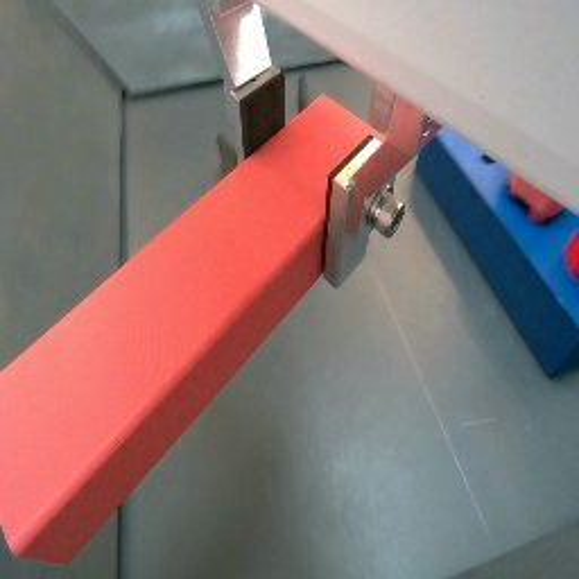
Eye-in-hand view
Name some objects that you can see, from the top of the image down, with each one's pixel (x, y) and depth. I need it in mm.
- red plastic part: [541, 206], 308 mm
- red plastic part: [573, 247], 294 mm
- blue block: [523, 261], 306 mm
- red plastic part: [96, 401], 107 mm

